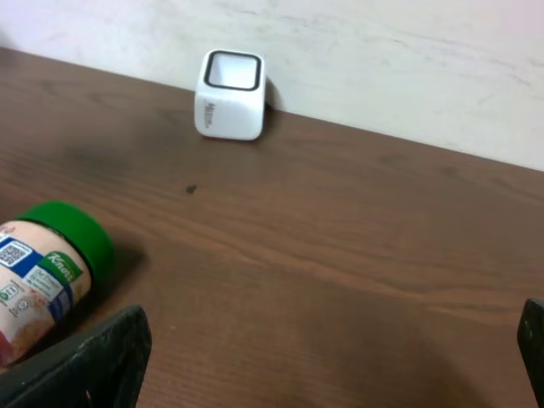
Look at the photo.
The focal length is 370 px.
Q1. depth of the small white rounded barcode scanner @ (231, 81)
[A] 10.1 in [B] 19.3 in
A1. [B] 19.3 in

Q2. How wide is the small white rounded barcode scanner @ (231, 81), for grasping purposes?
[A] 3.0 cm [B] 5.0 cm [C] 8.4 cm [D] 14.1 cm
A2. [C] 8.4 cm

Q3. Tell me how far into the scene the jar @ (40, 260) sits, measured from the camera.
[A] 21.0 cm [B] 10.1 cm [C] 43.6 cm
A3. [A] 21.0 cm

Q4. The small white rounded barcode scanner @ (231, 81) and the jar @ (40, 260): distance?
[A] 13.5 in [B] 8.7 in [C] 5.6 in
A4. [A] 13.5 in

